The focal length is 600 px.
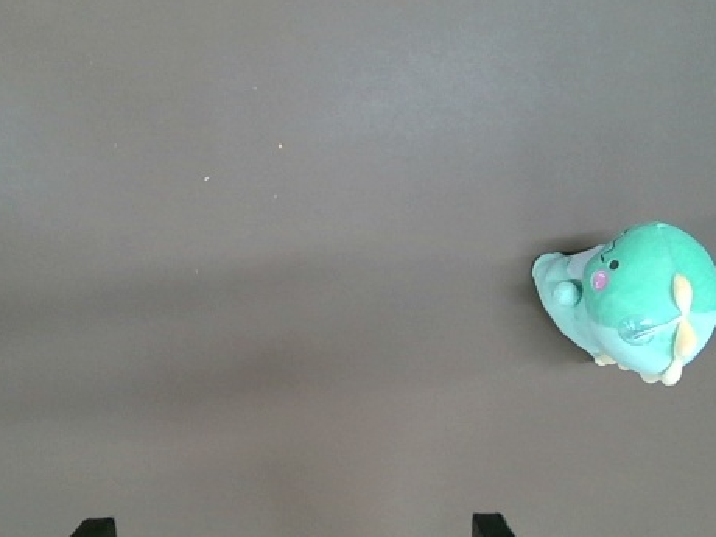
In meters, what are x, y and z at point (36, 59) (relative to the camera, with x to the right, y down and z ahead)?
(-0.322, -0.209, 0.601)

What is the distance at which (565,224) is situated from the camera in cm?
63.7

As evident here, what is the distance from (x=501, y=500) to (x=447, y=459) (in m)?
0.08

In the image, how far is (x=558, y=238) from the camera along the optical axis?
0.64 metres

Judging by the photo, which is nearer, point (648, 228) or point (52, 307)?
point (648, 228)

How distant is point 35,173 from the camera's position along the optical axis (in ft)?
2.03

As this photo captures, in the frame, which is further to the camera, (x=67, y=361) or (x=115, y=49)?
(x=67, y=361)

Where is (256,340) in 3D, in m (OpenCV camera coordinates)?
(-0.112, 0.079, 0.652)

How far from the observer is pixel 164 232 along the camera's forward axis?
2.073 feet

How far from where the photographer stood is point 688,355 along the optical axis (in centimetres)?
47.8

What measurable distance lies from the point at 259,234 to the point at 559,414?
1.271 ft

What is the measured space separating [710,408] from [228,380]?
0.54 meters

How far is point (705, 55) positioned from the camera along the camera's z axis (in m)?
0.61

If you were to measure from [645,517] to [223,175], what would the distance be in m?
0.62

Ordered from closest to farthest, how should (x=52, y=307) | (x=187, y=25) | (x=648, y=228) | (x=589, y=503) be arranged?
(x=648, y=228) < (x=187, y=25) < (x=52, y=307) < (x=589, y=503)

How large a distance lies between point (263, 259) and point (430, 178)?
0.19 m

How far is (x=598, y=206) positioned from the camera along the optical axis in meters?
0.63

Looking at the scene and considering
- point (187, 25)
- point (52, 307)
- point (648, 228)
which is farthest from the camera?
point (52, 307)

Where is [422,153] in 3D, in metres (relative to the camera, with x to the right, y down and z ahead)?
(0.065, -0.116, 0.623)

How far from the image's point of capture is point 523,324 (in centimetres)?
65.4

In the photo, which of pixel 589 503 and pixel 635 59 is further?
pixel 589 503

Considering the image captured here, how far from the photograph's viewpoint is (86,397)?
661 mm

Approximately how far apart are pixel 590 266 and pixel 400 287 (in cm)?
19.8
